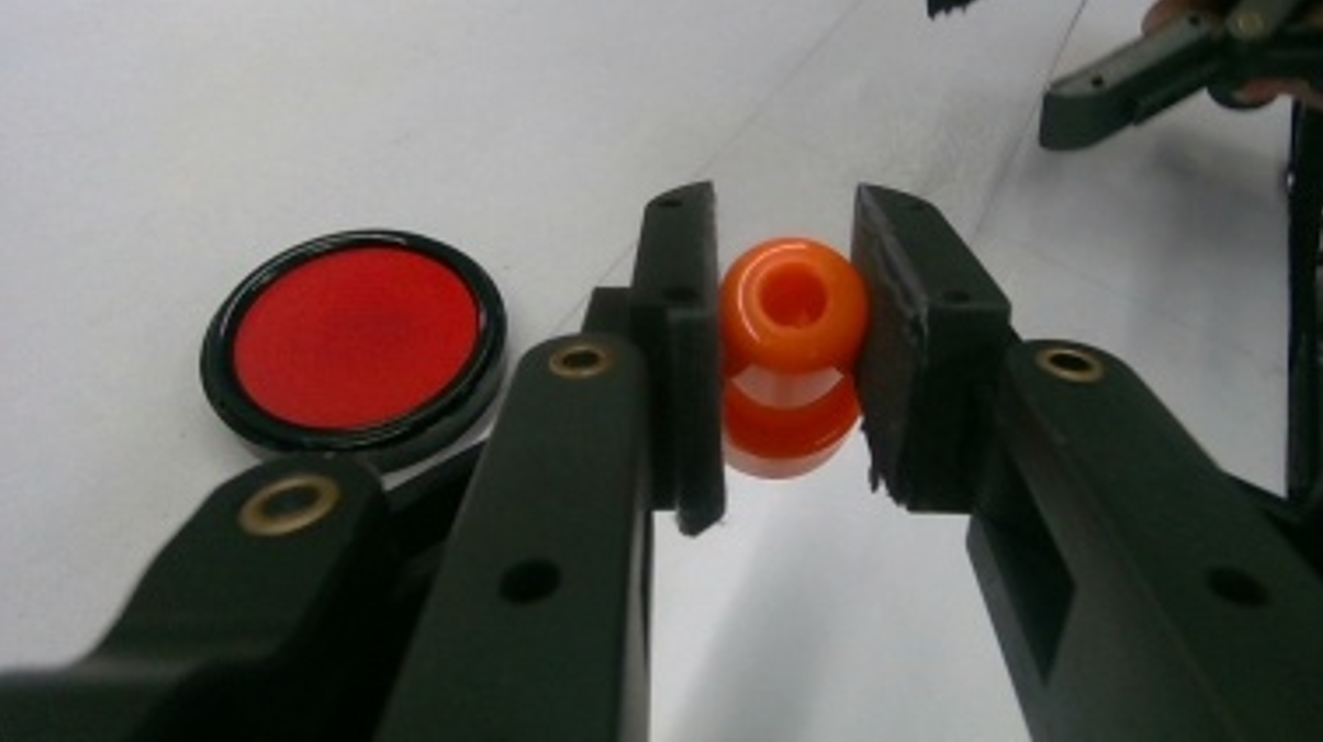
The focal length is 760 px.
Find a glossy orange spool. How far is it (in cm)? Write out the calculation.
Pixel: (796, 313)
Edge pixels: (794, 239), (794, 474)
Span in pixels = 474 - 239 = 235 px
Actual span ≈ 3.4 cm
Depth = focal length × actual span / span in pixels = 760 × 3.4 / 235 = 11.0 cm
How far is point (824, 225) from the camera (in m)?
0.253
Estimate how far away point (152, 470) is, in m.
0.167
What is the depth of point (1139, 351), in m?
0.239
